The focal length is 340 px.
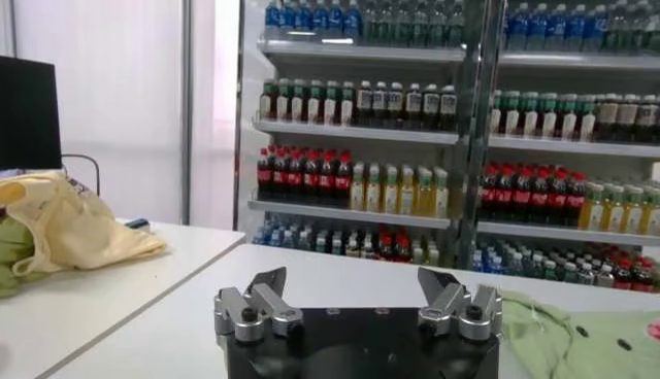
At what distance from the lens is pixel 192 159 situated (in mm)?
2350

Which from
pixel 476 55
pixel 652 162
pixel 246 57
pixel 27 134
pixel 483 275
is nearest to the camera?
pixel 483 275

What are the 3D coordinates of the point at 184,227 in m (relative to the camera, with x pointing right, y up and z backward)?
(-0.349, -0.077, -0.811)

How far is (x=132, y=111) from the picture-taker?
2242mm

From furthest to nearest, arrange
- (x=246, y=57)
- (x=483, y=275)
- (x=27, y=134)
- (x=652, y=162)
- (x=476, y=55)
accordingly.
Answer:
(x=652, y=162) > (x=246, y=57) > (x=476, y=55) > (x=27, y=134) > (x=483, y=275)

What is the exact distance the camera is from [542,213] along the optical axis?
4.686 ft

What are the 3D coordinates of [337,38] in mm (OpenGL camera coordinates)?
(34, 700, -1518)

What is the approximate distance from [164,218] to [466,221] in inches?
77.80

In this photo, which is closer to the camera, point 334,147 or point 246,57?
point 246,57

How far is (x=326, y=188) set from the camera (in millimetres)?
1522

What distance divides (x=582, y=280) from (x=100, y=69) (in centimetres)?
293.3

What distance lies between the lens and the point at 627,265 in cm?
138.3

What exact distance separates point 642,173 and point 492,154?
736mm

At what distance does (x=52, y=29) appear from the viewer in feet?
7.257

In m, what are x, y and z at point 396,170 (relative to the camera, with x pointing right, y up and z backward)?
(0.291, 0.108, -1.493)

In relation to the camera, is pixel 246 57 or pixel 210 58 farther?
pixel 210 58

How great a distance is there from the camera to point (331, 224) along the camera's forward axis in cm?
177.6

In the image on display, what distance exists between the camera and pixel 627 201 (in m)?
1.368

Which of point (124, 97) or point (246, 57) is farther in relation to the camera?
point (124, 97)

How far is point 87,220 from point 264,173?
996mm

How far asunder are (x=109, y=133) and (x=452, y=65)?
7.171 ft

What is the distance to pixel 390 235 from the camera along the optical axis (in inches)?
62.90

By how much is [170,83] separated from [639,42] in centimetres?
242.0
